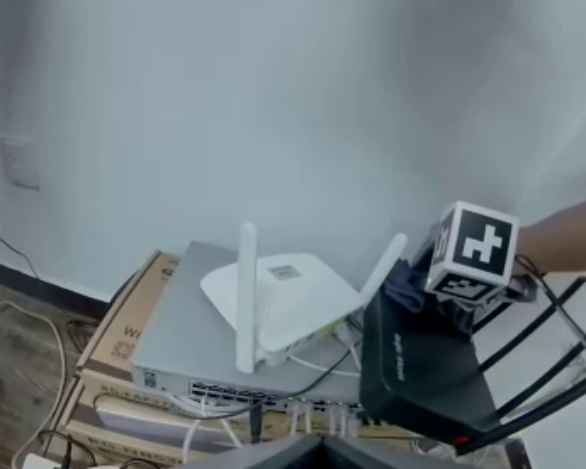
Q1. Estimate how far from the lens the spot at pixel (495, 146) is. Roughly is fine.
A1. About 33 centimetres.

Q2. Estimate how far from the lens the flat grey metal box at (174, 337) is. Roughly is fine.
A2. About 22 centimetres.

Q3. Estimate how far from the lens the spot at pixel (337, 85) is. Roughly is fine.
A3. About 33 centimetres.

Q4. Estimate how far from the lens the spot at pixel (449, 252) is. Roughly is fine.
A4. About 20 centimetres.

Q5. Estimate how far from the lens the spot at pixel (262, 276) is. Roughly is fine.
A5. About 28 centimetres.

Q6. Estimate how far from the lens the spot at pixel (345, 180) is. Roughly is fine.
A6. About 38 centimetres.

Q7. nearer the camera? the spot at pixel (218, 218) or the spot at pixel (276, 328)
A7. The spot at pixel (276, 328).

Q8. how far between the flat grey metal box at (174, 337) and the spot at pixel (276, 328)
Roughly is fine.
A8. About 10 centimetres.

